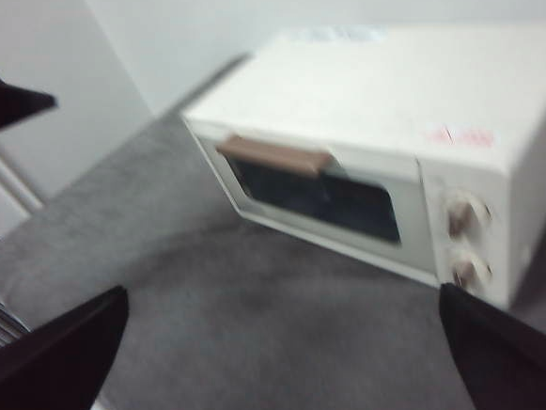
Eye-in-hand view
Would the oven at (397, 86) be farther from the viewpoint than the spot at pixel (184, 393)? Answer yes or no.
No
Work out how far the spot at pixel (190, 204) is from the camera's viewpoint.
71.2 cm
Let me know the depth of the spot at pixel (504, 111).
31.2 cm
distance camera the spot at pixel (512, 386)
8.8 cm
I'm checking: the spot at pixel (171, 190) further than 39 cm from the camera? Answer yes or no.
Yes
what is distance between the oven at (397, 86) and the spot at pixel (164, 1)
92.1 cm
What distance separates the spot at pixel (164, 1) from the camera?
110.2 cm
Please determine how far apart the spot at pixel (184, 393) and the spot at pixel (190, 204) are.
32.2 cm
